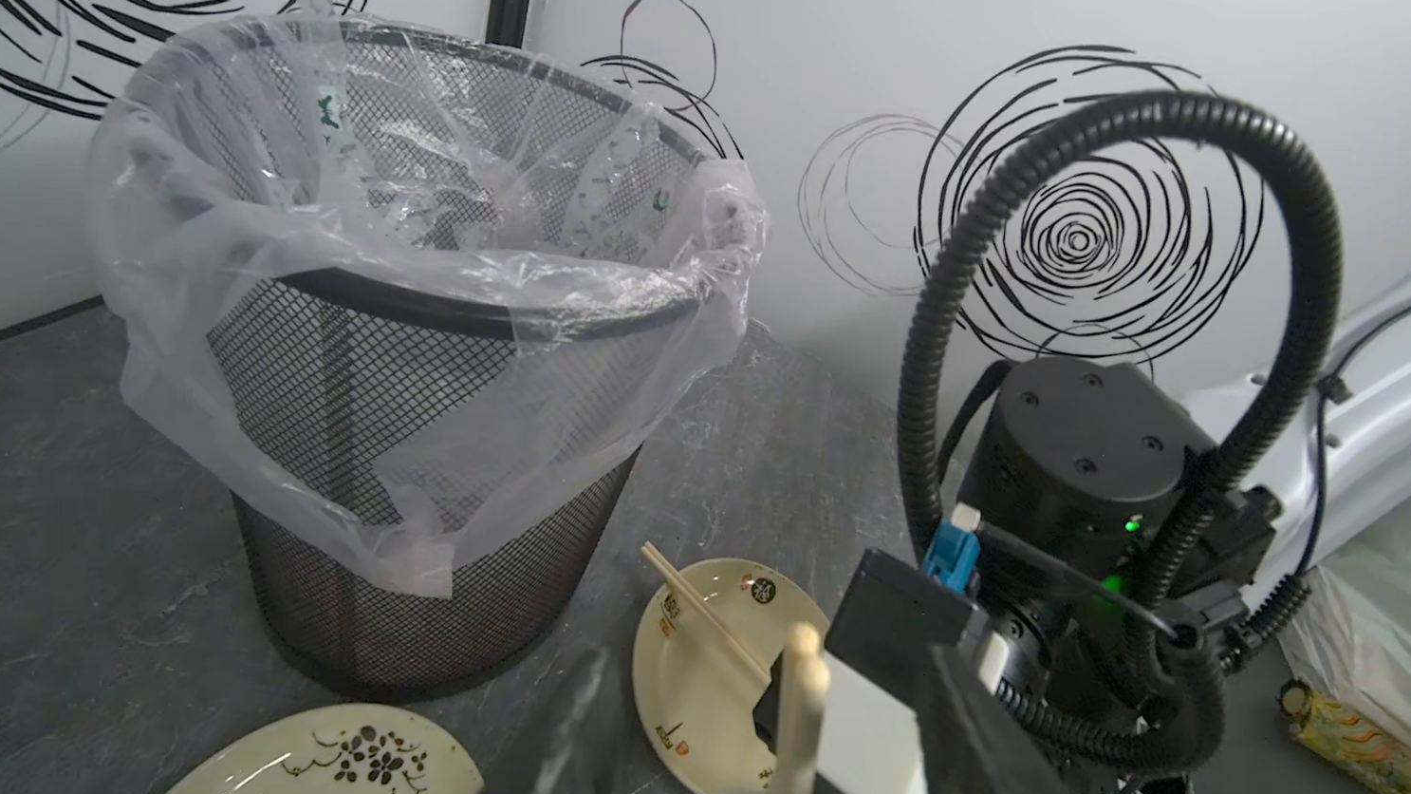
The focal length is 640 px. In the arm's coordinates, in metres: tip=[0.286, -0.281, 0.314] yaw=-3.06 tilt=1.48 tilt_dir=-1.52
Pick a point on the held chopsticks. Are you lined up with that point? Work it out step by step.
Held chopsticks: at (796, 711)
Going straight down, the gripper lands at: (766, 669)
Offset right in the image ≈ 0.004 m
Offset up in the image ≈ -0.005 m
Image right, in the arm's axes = (cos(yaw), sin(yaw)) = (cos(-3.06), sin(-3.06)) = (-0.997, -0.082)
Image up, in the arm's axes = (-sin(yaw), cos(yaw)) = (0.082, -0.997)
Move = offset right · image right + offset up · image up = 0.004 · (-0.997, -0.082) + (-0.005) · (0.082, -0.997) = (-0.004, 0.005) m
Goal = tip + move = (0.286, -0.281) + (-0.004, 0.005) = (0.282, -0.276) m
Distance to move = √((-0.004)² + 0.005²) = 0.006 m
Lined up (within 0.02 m)? 0.006 < 0.02, so yes
